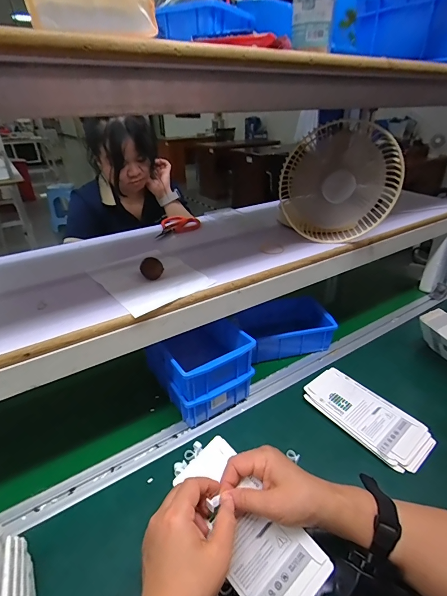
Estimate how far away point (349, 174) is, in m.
0.545
